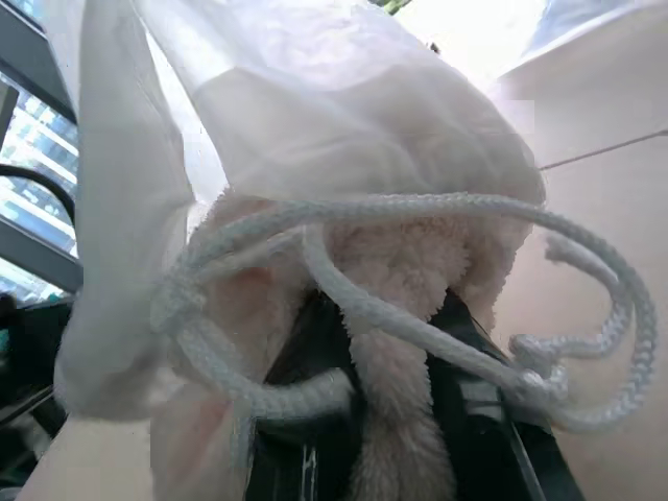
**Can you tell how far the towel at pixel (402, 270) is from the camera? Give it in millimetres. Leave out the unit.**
67

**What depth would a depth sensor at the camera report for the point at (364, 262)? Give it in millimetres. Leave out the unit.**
67

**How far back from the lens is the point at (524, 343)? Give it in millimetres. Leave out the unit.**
73

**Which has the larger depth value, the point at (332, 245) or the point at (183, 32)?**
point at (183, 32)

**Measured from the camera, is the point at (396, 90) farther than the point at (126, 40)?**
No.

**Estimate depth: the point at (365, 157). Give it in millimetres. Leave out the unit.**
71

